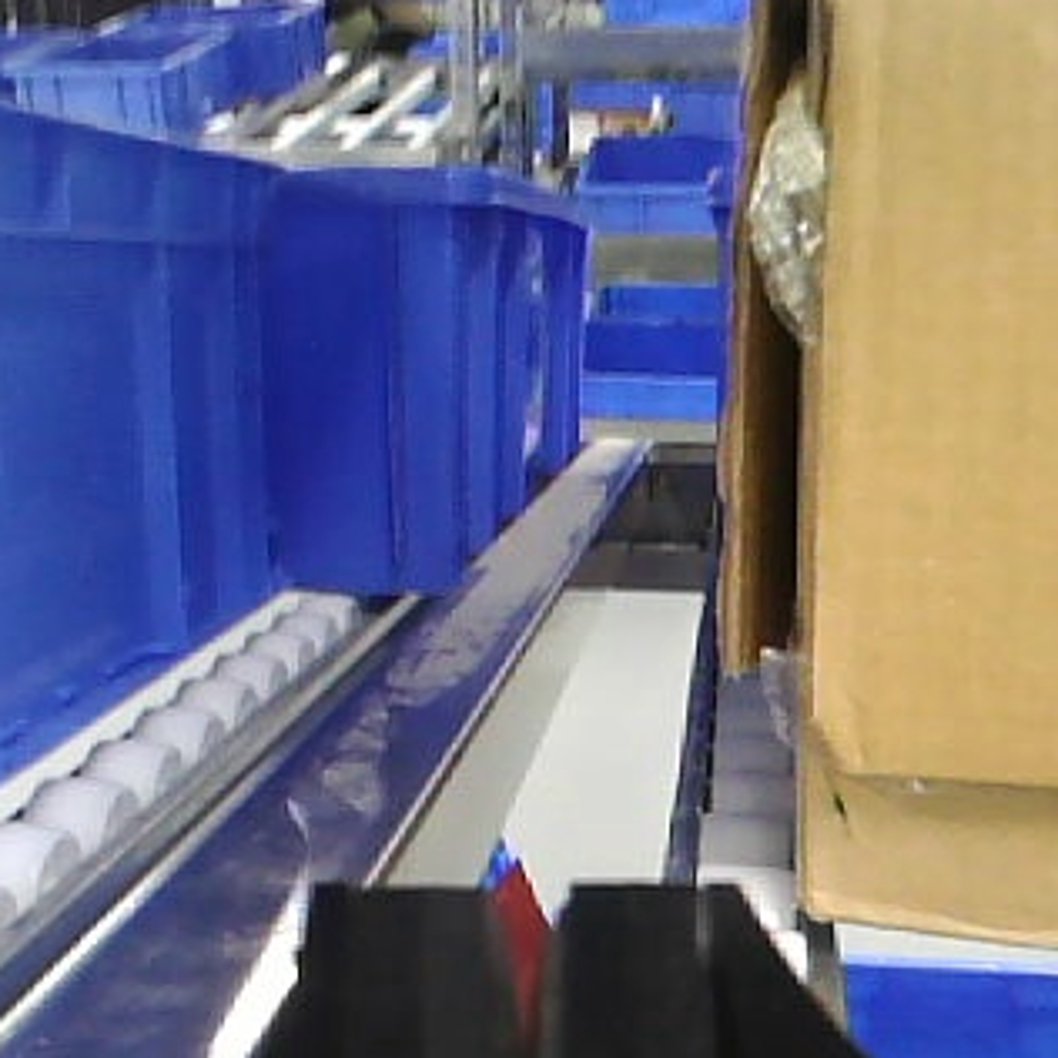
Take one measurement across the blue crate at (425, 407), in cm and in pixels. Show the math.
True span: about 16.7 cm
Edges: (425, 172), (425, 587)
Span in the image = 587 - 172 = 415 px
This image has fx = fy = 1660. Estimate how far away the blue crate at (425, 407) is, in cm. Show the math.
Depth = focal length * true span / span in the image = 1660 * 16.7 / 415 = 66.8 cm
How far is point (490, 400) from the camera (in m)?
0.702
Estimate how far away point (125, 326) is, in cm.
49.9
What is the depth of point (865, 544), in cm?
32.8
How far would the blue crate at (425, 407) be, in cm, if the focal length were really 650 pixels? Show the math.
Depth = focal length * true span / span in the image = 650 * 16.7 / 415 = 26.2 cm
